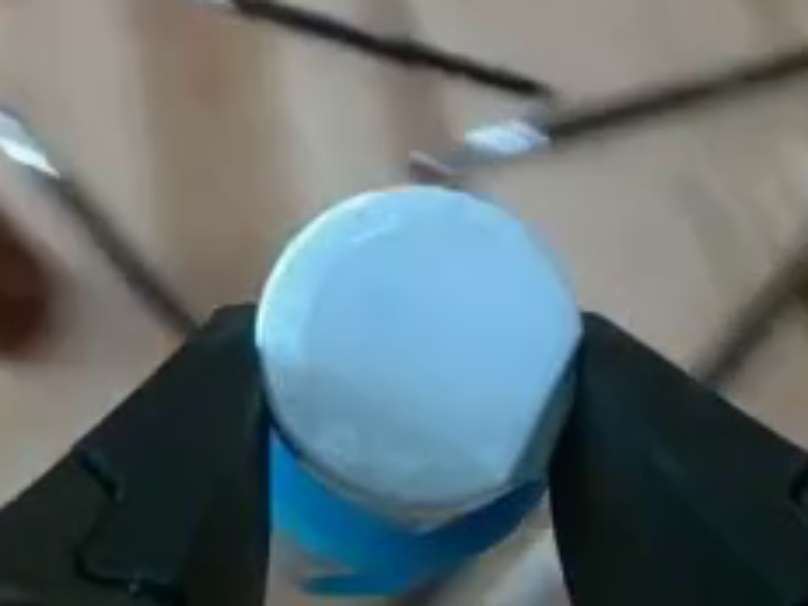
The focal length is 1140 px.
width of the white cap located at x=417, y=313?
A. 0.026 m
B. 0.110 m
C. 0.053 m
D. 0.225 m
A
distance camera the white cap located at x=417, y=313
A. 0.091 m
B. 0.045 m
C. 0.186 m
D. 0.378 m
A
